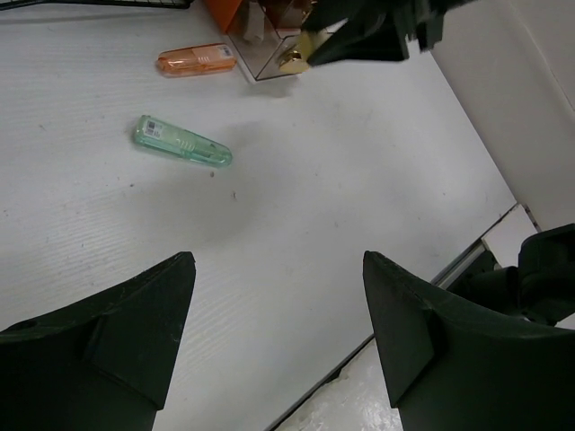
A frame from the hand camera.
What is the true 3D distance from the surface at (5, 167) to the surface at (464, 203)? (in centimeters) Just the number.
56.5
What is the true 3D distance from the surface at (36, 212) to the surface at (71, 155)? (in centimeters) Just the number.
5.0
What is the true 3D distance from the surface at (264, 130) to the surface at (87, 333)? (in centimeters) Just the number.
32.3
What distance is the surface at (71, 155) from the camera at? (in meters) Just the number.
0.259
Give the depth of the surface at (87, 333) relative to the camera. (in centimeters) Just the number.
7.3
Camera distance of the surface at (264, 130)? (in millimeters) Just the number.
372
